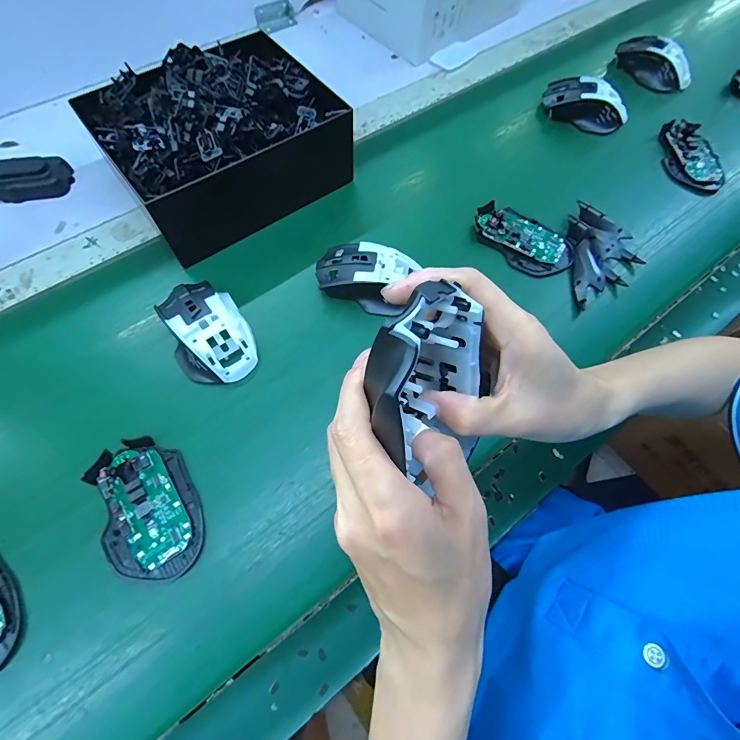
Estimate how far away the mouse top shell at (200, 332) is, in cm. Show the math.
Edge pixels: (187, 284), (230, 384)
Real size ≈ 10.4 cm
Size in the image = sqrt((230 - 187)^2 + (384 - 284)^2) = 109 px
Focal length ≈ 390 px
Depth = focal length * real size / size in the image = 390 * 10.4 / 109 = 37.2 cm
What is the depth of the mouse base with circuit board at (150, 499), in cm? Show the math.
Edge pixels: (126, 439), (167, 579)
Real size ≈ 11.8 cm
Size in the image = sqrt((167 - 126)^2 + (579 - 439)^2) = 146 px
Depth = focal length * real size / size in the image = 390 * 11.8 / 146 = 31.5 cm
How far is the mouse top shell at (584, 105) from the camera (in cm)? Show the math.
Edge pixels: (541, 97), (627, 112)
Real size ≈ 12.0 cm
Size in the image = sqrt((627 - 541)^2 + (112 - 97)^2) = 87 px
Depth = focal length * real size / size in the image = 390 * 12.0 / 87 = 53.8 cm
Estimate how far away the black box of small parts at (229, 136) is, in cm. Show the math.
Edge pixels: (126, 184), (322, 82)
Real size ≈ 24.3 cm
Size in the image = sqrt((322 - 126)^2 + (184 - 82)^2) = 221 px
Depth = focal length * real size / size in the image = 390 * 24.3 / 221 = 42.9 cm
